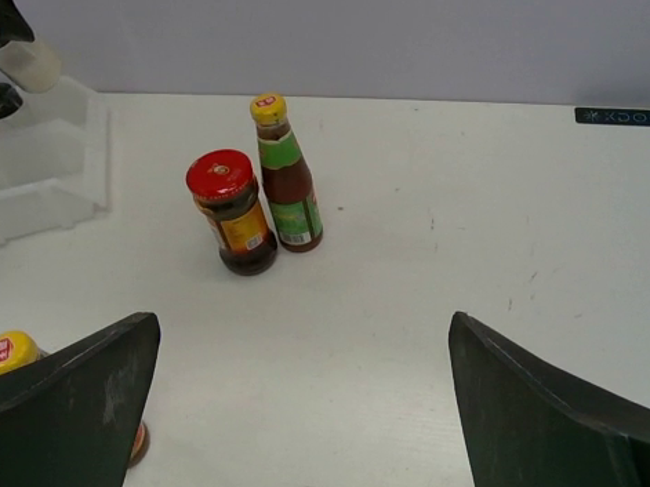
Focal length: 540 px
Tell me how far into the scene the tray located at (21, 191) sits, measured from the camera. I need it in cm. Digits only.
64.7

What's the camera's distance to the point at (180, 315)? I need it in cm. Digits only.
59.1

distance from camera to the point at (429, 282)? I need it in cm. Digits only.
57.4

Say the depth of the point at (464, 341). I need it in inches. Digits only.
5.3

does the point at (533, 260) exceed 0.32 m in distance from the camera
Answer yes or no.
yes

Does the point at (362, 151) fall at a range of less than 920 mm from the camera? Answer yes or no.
yes

